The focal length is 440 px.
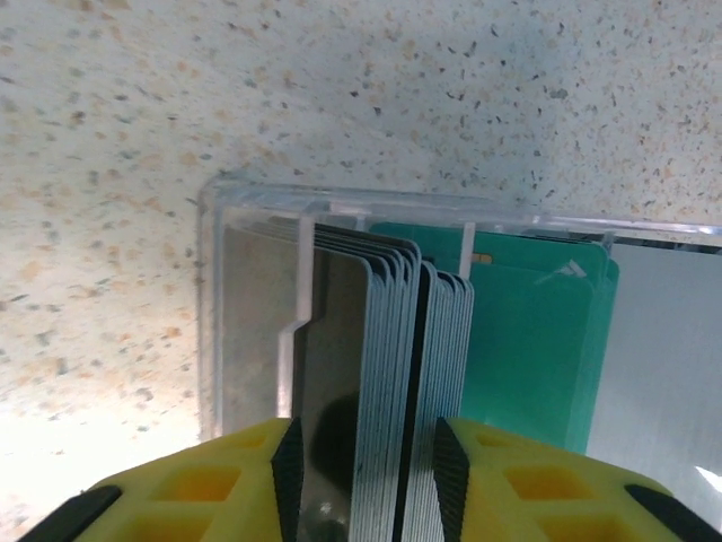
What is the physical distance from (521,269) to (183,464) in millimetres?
84

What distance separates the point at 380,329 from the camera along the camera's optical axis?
8.1cm

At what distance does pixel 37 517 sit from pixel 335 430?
0.097 metres

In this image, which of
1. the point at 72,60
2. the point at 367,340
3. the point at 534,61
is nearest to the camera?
the point at 367,340

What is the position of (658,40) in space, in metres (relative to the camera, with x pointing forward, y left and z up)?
(0.164, -0.111, 0.089)

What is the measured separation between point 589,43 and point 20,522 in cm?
23.0

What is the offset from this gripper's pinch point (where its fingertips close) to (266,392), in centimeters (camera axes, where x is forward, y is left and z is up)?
(1.4, 2.5, 0.6)

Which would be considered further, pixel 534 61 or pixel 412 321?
pixel 534 61

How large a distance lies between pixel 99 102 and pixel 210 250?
0.044m

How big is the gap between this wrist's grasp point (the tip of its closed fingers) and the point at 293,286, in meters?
0.036

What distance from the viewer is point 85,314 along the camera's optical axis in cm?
11.4

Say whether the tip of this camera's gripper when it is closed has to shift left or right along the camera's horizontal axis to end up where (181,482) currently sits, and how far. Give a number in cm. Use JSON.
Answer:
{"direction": "left", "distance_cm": 3.0}

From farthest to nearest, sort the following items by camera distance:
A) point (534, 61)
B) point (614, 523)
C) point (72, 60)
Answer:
point (534, 61), point (72, 60), point (614, 523)

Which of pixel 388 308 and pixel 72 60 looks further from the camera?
pixel 72 60

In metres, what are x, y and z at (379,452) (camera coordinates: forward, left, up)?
(0.086, -0.003, -0.035)

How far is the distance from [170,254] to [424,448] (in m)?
0.082

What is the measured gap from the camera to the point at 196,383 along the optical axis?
0.422ft

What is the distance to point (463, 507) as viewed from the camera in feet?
0.234

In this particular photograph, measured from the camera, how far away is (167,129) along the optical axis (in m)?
0.112

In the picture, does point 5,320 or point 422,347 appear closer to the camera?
point 422,347

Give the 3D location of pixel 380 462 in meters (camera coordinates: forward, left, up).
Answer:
(0.087, -0.004, -0.037)

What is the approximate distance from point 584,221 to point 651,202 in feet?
0.122

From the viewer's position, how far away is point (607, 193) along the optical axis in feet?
0.561

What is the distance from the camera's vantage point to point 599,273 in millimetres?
101

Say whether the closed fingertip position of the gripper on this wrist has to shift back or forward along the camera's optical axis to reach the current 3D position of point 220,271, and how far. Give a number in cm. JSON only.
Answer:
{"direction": "forward", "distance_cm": 3.1}

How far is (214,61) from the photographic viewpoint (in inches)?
4.45

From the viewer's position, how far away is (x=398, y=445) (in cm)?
8.9
